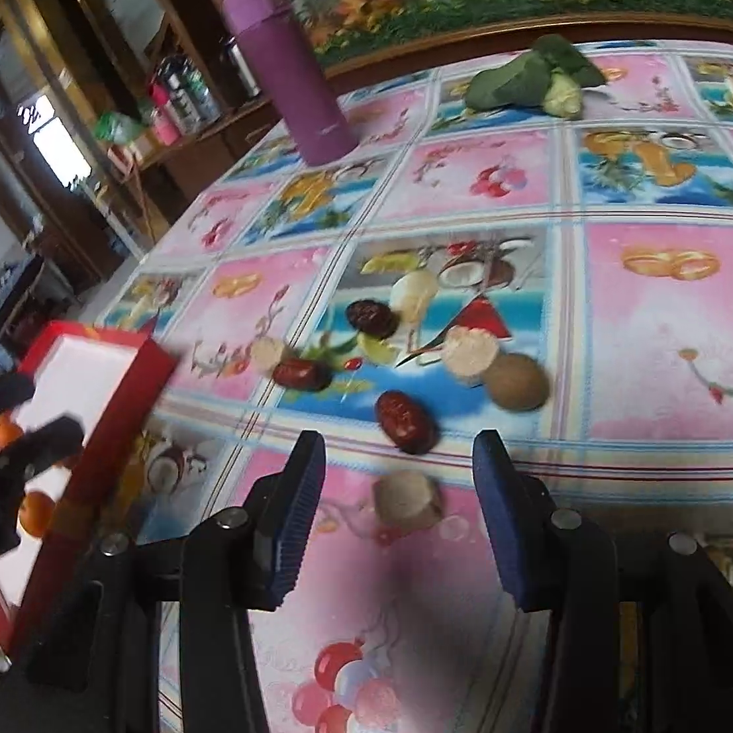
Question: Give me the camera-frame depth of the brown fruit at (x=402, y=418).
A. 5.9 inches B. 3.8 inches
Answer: A

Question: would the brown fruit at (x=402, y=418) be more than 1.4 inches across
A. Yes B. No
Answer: B

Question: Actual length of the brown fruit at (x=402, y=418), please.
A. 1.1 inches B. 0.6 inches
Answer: A

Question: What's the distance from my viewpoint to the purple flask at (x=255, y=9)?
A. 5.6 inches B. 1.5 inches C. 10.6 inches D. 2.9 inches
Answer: C

